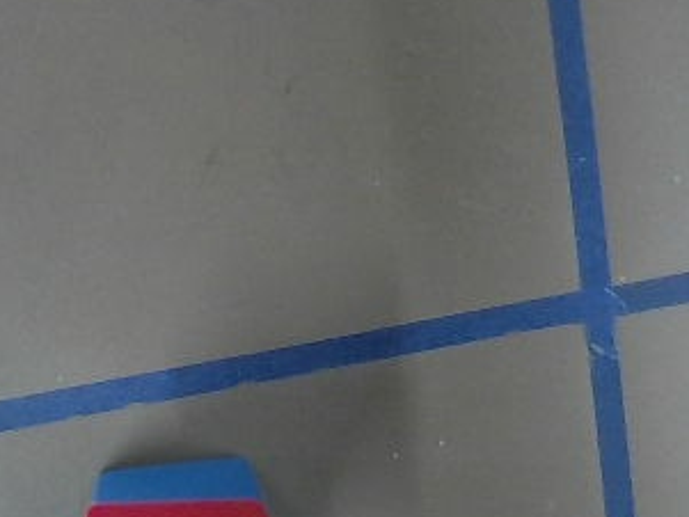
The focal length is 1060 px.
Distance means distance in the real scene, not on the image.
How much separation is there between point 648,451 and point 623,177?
0.296ft

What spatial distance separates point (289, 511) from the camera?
0.339m

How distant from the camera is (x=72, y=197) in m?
0.315

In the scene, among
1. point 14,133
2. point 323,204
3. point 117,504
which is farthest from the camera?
point 323,204

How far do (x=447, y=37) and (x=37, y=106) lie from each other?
124 millimetres

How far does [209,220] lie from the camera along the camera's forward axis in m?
0.324

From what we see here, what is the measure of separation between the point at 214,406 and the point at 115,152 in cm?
8.4

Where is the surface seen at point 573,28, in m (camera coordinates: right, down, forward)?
(0.068, -0.069, 0.339)

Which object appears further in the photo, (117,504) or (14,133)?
(14,133)

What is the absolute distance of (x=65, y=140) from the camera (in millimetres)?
313

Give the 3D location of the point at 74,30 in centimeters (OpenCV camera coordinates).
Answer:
(-7.9, -6.7, 31.0)

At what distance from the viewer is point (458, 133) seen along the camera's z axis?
336 mm

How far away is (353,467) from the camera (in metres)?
0.342

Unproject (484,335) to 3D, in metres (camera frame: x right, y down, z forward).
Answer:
(0.044, 0.024, 0.345)

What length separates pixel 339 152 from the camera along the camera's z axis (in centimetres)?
32.9

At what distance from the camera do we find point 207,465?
1.071 ft

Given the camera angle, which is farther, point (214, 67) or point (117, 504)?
point (214, 67)

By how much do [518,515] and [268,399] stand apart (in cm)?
9.2

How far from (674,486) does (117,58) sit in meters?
0.226

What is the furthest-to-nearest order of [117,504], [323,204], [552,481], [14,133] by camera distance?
[552,481] → [323,204] → [14,133] → [117,504]

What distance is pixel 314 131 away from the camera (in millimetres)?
327

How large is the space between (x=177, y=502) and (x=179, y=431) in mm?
48

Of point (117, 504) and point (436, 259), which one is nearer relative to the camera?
point (117, 504)
